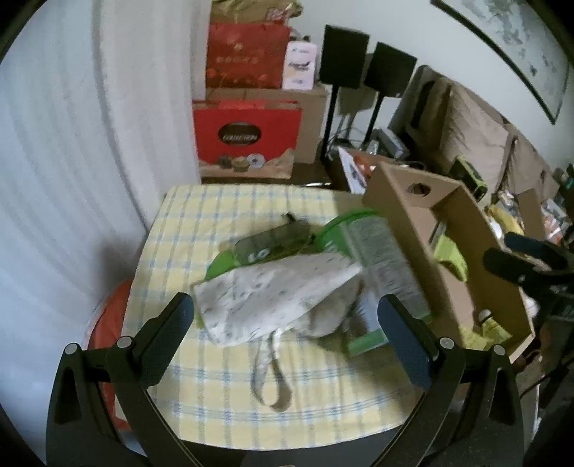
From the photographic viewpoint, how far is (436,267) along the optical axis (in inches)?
8.28

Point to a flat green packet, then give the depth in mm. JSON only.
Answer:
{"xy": [266, 248], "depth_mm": 272}

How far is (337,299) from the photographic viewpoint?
194 millimetres

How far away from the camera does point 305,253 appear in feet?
1.029

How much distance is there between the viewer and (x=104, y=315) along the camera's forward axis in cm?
31.7

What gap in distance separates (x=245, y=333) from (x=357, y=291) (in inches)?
4.80

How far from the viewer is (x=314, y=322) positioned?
0.222 metres

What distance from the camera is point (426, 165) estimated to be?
0.750m

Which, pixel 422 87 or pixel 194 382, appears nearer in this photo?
pixel 194 382

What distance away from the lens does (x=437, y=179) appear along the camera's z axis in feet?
1.159

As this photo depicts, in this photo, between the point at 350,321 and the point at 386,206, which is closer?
the point at 350,321

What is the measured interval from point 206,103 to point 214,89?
0.062 meters

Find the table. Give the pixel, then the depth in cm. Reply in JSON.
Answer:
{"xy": [222, 417], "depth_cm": 16.9}

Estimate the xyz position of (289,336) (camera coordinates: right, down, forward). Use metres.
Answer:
(0.005, 0.123, 0.240)

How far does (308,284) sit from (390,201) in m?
0.201

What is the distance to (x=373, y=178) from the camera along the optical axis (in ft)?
1.163

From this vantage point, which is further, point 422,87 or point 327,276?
point 422,87

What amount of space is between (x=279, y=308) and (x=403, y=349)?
135mm

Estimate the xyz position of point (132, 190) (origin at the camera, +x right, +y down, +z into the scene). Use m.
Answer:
(-0.243, -0.067, 0.289)

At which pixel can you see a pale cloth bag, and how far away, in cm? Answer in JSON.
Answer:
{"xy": [273, 298], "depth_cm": 20.6}
